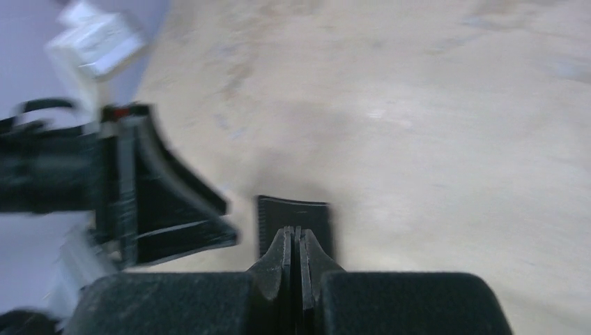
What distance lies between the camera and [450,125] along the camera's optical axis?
23.2cm

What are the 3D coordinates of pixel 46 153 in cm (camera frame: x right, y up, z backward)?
(-16.2, 1.1, -19.0)

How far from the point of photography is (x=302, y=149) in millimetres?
310

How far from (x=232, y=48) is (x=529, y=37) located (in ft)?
1.128

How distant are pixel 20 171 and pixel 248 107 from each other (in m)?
0.233

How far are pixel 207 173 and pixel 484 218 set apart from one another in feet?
1.019

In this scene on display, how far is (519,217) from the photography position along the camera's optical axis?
0.194 m

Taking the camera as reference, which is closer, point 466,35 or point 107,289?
point 107,289

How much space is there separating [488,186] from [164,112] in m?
0.469

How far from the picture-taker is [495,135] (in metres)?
0.213

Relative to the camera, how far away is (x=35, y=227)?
549 mm

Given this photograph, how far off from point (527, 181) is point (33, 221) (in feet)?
2.395

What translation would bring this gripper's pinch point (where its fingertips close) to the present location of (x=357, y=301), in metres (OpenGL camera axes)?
(0.008, 0.022, 0.114)

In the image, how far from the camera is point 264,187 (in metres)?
0.328

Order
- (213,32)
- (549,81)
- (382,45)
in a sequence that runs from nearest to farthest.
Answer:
(549,81), (382,45), (213,32)

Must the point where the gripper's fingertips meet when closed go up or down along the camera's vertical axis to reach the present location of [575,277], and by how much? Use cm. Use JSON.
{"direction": "down", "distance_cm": 2.5}

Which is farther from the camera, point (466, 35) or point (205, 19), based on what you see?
point (205, 19)

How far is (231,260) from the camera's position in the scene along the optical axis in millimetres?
331

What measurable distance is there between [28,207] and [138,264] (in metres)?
0.078

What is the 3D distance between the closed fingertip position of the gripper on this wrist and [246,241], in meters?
0.191

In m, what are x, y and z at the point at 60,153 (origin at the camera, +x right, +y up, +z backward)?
(-0.154, 0.011, -0.192)

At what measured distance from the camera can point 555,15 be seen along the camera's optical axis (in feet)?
0.683

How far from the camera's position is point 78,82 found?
178 mm

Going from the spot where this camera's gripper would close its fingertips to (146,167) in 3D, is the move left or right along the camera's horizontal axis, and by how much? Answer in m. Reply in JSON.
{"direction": "left", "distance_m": 0.096}

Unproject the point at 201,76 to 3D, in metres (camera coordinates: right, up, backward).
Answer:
(-0.149, 0.142, -0.455)

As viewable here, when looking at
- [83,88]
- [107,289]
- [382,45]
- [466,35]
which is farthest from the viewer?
[382,45]
